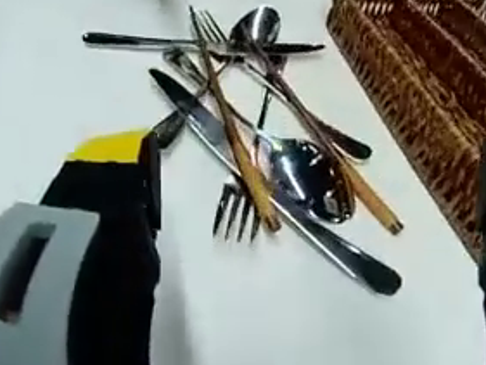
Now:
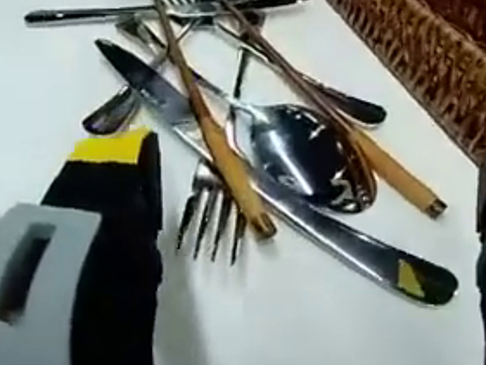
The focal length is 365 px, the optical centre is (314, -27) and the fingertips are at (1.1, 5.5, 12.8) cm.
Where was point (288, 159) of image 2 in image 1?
[293, 178]
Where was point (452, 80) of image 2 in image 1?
[426, 133]
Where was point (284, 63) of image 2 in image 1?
[298, 102]
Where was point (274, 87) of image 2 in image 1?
[288, 122]
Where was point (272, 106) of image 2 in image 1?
[286, 139]
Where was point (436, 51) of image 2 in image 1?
[417, 109]
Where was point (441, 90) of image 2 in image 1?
[417, 139]
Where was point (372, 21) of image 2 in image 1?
[374, 74]
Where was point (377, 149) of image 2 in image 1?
[360, 179]
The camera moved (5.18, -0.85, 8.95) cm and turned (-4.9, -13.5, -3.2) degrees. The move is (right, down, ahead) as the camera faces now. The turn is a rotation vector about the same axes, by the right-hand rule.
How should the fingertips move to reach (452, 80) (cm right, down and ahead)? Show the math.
Match in image 1: (426, 133)
Lens distortion: too large to triangulate
Depth by eye ≈ 18.0 cm
Right of the camera ≈ 7.4 cm
Down from the camera ≈ 5.8 cm
Offset = (right, down, depth) - fingertips = (7.4, 5.8, 18.0) - (1.1, 5.5, 12.8) = (6.3, 0.3, 5.2) cm
Would the fingertips close on that exact spot? no
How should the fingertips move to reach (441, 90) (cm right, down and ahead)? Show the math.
Match in image 1: (417, 139)
Lens distortion: too large to triangulate
Depth by eye ≈ 18.8 cm
Right of the camera ≈ 7.1 cm
Down from the camera ≈ 6.6 cm
Offset = (right, down, depth) - fingertips = (7.1, 6.6, 18.8) - (1.1, 5.5, 12.8) = (6.0, 1.1, 6.0) cm
Would the fingertips close on that exact spot? no
